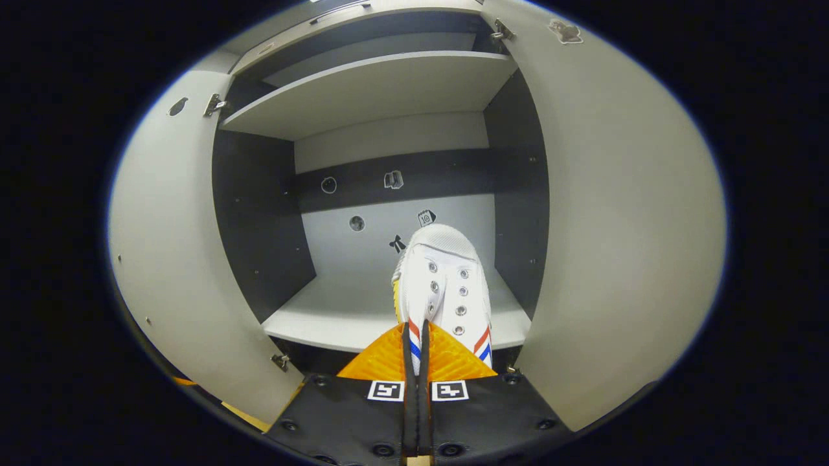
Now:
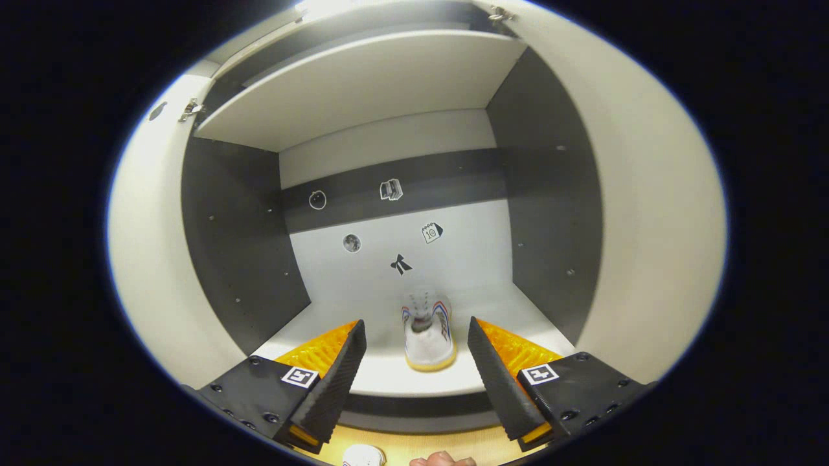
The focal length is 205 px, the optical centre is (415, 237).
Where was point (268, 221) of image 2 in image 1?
[284, 202]
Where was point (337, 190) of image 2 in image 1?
[346, 177]
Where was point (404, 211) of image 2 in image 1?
[404, 198]
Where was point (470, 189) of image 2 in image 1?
[462, 183]
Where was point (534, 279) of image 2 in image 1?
[510, 265]
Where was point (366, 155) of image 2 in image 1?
[373, 148]
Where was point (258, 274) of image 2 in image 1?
[273, 249]
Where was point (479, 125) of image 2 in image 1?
[476, 126]
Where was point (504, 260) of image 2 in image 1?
[488, 247]
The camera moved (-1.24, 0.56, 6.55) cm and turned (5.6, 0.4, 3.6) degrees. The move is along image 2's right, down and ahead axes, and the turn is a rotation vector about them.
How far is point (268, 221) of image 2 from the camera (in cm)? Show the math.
In image 1: (284, 202)
Lens distortion: too large to triangulate
Depth by eye ≈ 34.3 cm
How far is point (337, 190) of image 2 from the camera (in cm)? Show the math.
In image 1: (346, 177)
Lens distortion: too large to triangulate
Depth by eye ≈ 37.8 cm
